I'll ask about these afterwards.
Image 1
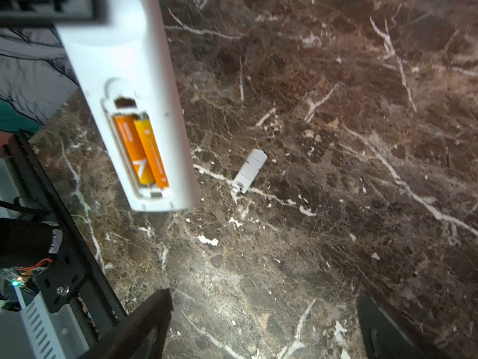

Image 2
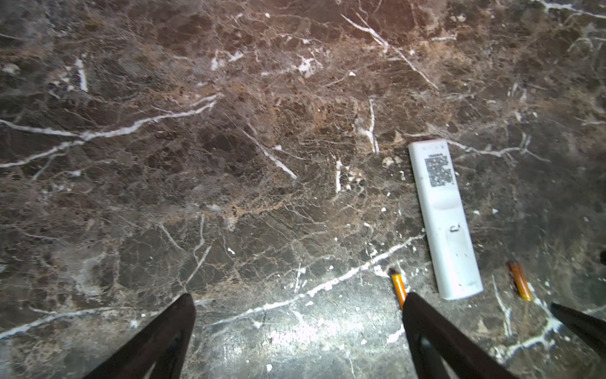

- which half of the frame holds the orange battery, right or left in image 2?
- right
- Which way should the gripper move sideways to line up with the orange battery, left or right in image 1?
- left
